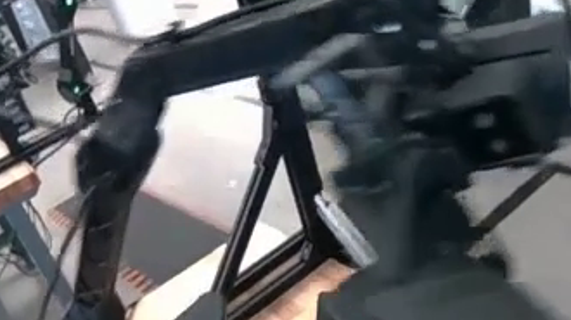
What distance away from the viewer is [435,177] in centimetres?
33.4

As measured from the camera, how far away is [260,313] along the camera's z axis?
0.779 metres

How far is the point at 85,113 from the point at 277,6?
4.795ft

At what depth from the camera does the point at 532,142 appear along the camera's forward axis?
13.47 inches

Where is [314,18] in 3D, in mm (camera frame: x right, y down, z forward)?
(19, -102, 426)

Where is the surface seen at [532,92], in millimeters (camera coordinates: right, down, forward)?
(140, -37, 342)

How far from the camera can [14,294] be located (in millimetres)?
2357

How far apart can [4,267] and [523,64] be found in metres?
2.762

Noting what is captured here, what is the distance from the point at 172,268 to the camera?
102.34 inches

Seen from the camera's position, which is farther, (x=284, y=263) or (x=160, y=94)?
(x=284, y=263)

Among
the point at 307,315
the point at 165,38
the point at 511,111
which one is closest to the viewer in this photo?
the point at 511,111

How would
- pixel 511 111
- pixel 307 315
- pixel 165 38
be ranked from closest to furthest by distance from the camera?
pixel 511 111
pixel 165 38
pixel 307 315

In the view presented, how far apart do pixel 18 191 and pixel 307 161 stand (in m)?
1.108

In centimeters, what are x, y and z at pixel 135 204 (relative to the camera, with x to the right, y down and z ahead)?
(-87.4, 26.1, 319.5)

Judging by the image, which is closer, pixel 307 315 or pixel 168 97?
pixel 168 97

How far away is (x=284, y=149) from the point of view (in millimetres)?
751

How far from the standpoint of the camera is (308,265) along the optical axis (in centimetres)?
83.3

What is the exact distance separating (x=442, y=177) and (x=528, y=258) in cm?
191.1

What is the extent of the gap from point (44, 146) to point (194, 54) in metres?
1.400

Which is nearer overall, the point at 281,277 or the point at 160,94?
the point at 160,94

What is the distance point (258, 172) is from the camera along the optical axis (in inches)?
29.19

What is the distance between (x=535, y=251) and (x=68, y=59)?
5.659ft

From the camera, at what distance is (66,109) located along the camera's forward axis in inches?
72.88
